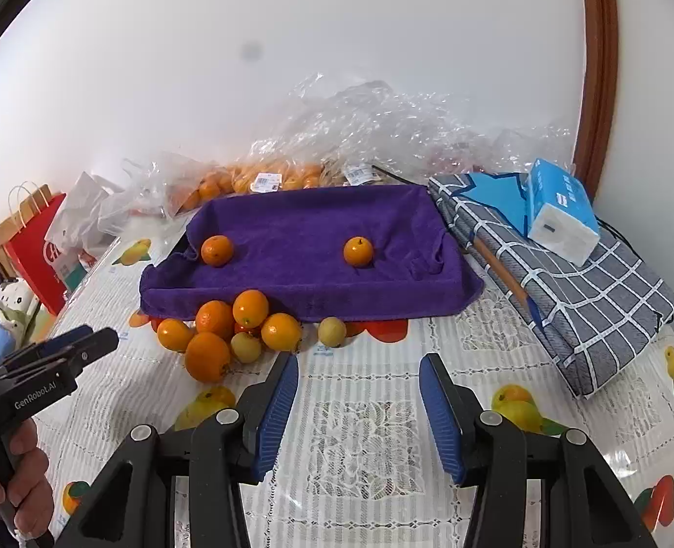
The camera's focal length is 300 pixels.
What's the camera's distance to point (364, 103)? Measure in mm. 472 mm
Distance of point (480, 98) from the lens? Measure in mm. 449 mm
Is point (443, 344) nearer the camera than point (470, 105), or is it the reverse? point (443, 344)
